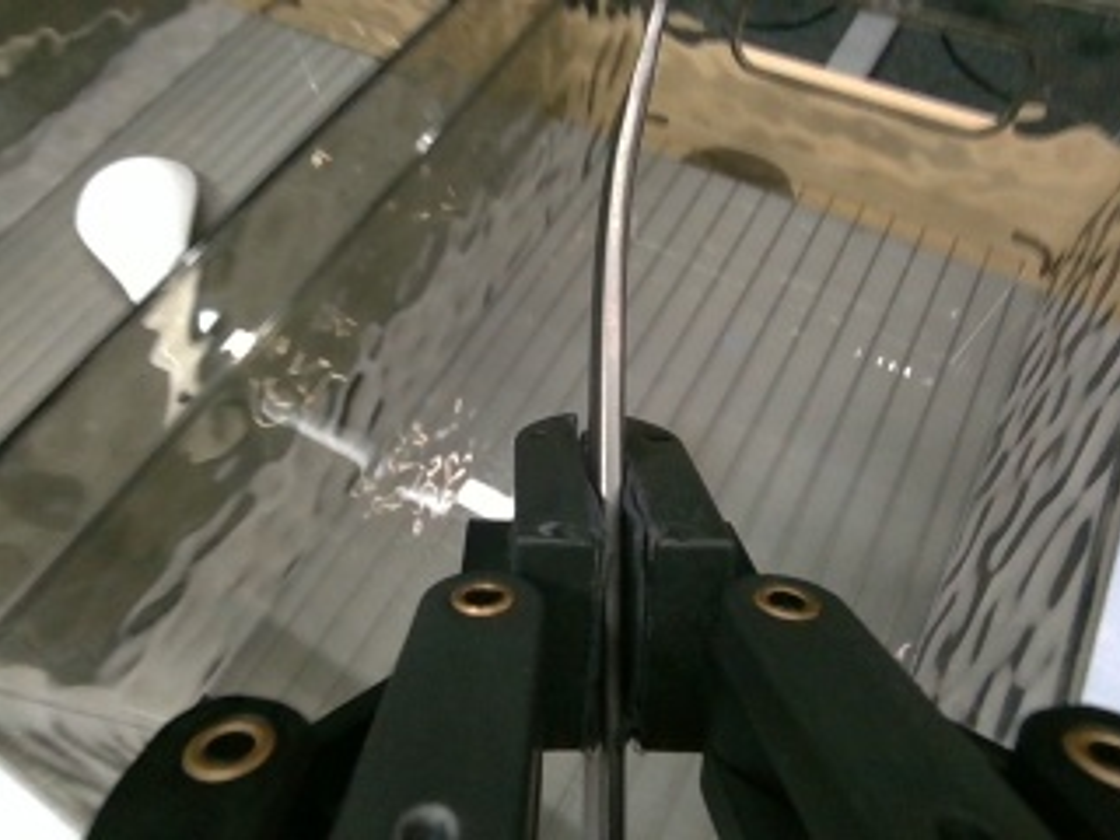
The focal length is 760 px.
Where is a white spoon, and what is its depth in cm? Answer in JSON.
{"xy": [134, 201], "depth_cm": 25.7}
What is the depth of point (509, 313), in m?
0.239
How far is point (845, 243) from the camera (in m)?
0.244
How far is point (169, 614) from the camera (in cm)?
16.7
